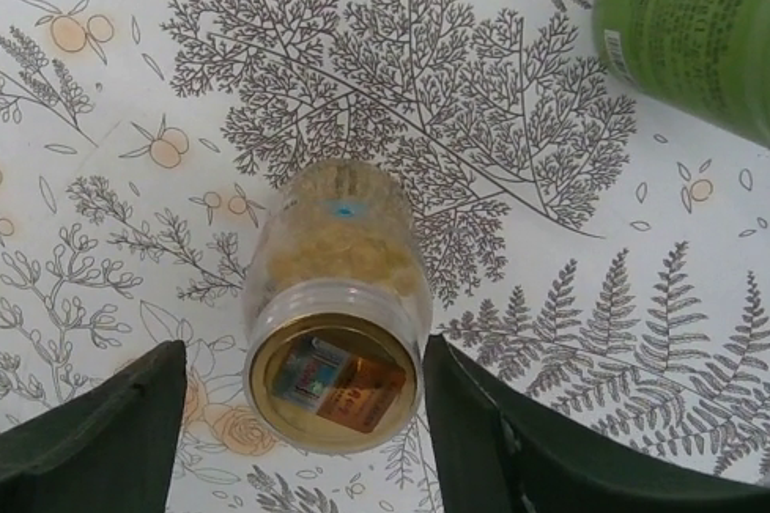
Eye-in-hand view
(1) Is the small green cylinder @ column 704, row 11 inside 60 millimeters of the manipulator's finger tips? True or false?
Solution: false
